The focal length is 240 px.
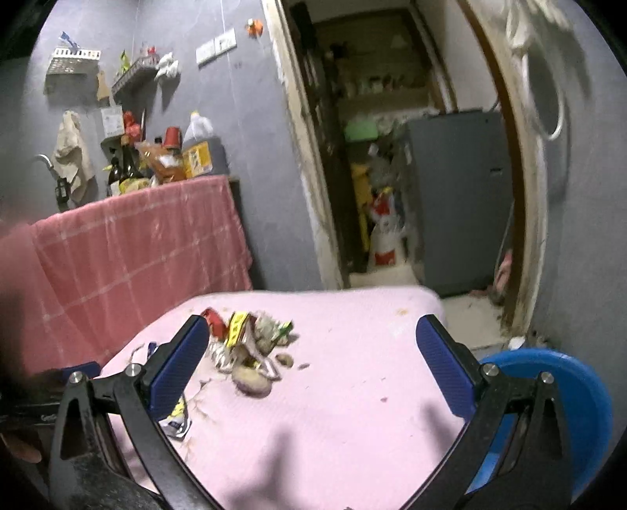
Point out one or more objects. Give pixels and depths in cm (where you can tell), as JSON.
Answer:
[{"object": "table", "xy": [353, 412], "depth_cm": 15.3}, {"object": "grey fridge", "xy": [459, 196], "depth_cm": 87.3}, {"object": "blue tub", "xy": [576, 400]}, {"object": "doorway", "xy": [392, 177], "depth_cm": 148.2}]

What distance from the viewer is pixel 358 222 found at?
1495mm

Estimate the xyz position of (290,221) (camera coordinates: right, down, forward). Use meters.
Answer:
(-0.055, -0.084, 0.733)

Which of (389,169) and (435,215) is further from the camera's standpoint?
(389,169)

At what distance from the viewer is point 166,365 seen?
0.218 feet

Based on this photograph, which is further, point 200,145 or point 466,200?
point 466,200

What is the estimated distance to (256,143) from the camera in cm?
67.4

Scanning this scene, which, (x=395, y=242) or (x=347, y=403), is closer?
(x=347, y=403)

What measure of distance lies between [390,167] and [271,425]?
1592 mm

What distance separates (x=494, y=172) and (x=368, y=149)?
918 millimetres

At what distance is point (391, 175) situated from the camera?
4.871 feet

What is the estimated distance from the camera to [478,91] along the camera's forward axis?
860 millimetres

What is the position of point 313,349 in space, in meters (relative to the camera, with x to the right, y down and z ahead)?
(0.005, 0.110, 0.249)

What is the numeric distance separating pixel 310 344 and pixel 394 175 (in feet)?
4.767

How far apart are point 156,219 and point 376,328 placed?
44.7 centimetres

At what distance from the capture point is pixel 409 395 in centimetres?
15.3

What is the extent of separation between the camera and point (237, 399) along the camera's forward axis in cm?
18.2

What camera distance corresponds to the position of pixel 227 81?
623mm
